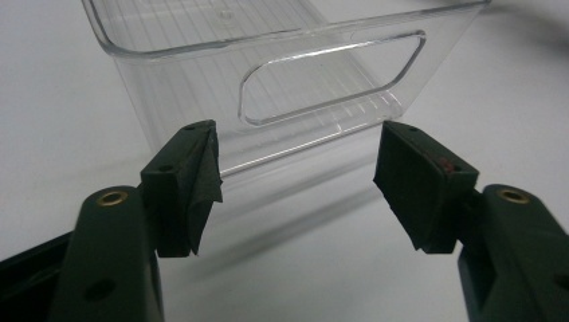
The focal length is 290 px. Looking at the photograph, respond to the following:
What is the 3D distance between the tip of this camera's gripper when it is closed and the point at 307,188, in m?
0.052

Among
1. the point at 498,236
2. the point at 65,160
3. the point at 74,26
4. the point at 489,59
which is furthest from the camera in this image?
the point at 489,59

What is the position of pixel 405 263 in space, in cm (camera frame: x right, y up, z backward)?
(5.9, -5.0, -14.1)

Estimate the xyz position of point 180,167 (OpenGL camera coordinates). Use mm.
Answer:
(-26, -1, -73)

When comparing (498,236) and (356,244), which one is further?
(356,244)

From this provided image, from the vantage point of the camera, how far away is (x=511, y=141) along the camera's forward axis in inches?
7.91

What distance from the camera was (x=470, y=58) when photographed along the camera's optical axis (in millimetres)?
250

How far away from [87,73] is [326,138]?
147mm

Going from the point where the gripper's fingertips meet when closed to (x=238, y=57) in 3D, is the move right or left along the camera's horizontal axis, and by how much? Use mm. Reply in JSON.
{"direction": "left", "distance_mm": 19}

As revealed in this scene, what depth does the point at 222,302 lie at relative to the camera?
0.120 m

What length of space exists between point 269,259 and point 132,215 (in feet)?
0.256

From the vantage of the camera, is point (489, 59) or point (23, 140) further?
point (489, 59)

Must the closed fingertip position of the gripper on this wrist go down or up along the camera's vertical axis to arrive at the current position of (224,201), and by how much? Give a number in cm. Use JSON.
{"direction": "down", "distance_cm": 2.5}

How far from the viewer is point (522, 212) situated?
6.8cm

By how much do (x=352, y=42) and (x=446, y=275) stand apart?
119mm

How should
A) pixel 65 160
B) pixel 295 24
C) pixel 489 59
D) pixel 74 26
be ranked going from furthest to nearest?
1. pixel 489 59
2. pixel 295 24
3. pixel 74 26
4. pixel 65 160

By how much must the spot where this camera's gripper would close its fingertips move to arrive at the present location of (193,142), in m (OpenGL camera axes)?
(-0.031, 0.001, 0.023)

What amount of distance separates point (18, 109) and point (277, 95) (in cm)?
14.0

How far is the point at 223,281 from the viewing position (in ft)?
0.407

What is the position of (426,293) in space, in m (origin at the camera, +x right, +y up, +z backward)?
(0.066, -0.062, -0.135)

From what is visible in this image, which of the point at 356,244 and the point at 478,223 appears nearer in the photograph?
the point at 478,223

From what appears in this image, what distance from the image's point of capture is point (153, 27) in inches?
7.94

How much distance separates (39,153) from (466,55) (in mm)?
311

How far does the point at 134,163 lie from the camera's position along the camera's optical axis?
0.146m

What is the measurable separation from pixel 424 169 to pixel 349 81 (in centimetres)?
13.4

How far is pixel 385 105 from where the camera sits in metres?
0.196

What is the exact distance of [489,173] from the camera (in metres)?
0.181
